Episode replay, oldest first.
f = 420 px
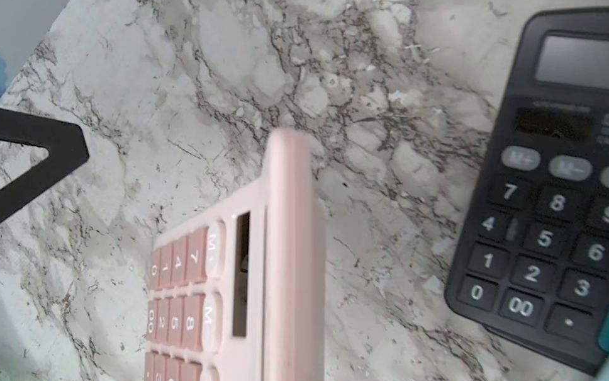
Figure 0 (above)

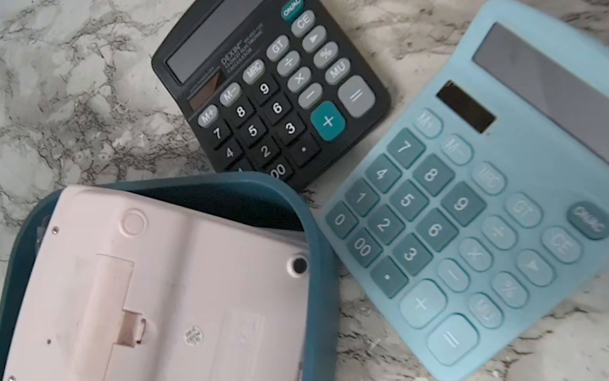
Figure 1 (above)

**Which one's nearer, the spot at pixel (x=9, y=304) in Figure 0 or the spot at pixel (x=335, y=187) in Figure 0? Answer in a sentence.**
The closer one is the spot at pixel (x=335, y=187) in Figure 0.

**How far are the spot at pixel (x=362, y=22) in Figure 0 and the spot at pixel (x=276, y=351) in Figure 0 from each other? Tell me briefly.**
Approximately 0.293 m.

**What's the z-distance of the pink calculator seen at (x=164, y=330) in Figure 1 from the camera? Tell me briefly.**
Maybe 0.181 m.

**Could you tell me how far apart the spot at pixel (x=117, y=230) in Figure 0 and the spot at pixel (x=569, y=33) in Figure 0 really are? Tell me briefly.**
Around 0.326 m, point to point.

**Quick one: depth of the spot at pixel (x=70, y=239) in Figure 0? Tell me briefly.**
Roughly 0.365 m from the viewpoint.

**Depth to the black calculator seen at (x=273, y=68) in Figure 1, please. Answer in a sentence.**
The camera is 0.296 m from the black calculator seen at (x=273, y=68) in Figure 1.

